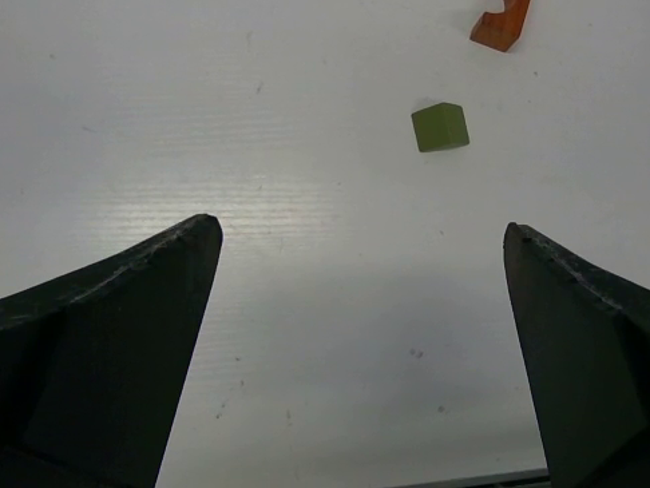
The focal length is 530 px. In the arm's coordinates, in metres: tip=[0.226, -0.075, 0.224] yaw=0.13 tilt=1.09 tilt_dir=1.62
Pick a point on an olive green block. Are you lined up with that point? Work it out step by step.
Olive green block: at (440, 127)
Spot straight below the gripper: (323, 260)
Gap right in the picture ≈ 0.078 m
Gap up in the picture ≈ 0.092 m
Picture right, in the arm's axes = (cos(yaw), sin(yaw)) = (cos(0.13), sin(0.13)) = (0.992, 0.130)
Picture up, in the arm's axes = (-sin(yaw), cos(yaw)) = (-0.130, 0.992)
Move = gap right · picture right + gap up · picture up = 0.078 · (0.992, 0.130) + 0.092 · (-0.130, 0.992) = (0.065, 0.101) m
New position = tip + move = (0.226, -0.075) + (0.065, 0.101) = (0.291, 0.026) m
Length of the move = √(0.065² + 0.101²) = 0.120 m
Lined up (within 0.02 m)? 0.120 ≥ 0.02, so no
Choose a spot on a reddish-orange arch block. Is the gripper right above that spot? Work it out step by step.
Reddish-orange arch block: at (511, 3)
Spot straight below the gripper: (323, 260)
Gap right in the picture ≈ 0.130 m
Gap up in the picture ≈ 0.188 m
Picture right, in the arm's axes = (cos(yaw), sin(yaw)) = (cos(0.13), sin(0.13)) = (0.992, 0.130)
Picture up, in the arm's axes = (-sin(yaw), cos(yaw)) = (-0.130, 0.992)
Move = gap right · picture right + gap up · picture up = 0.130 · (0.992, 0.130) + 0.188 · (-0.130, 0.992) = (0.105, 0.203) m
New position = tip + move = (0.226, -0.075) + (0.105, 0.203) = (0.331, 0.128) m
Length of the move = √(0.105² + 0.203²) = 0.229 m
Lined up (within 0.02 m)? 0.229 ≥ 0.02, so no
